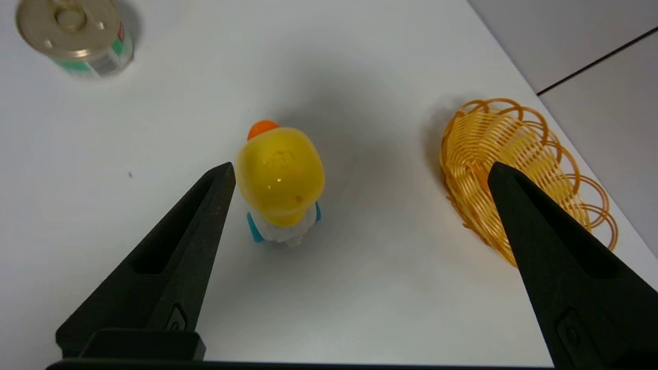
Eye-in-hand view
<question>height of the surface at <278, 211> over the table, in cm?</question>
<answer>10.7</answer>
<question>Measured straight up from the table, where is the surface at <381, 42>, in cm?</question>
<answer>0.0</answer>
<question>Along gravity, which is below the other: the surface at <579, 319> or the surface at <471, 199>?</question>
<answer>surface at <471, 199></answer>
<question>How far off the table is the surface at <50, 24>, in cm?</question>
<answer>3.4</answer>
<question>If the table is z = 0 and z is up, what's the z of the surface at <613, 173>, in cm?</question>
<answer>2.2</answer>
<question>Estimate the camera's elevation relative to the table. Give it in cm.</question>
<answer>29.3</answer>
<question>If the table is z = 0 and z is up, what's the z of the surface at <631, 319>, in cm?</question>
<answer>23.9</answer>
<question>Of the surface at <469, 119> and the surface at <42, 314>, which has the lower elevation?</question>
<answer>surface at <42, 314></answer>
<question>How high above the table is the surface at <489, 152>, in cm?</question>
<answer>3.0</answer>
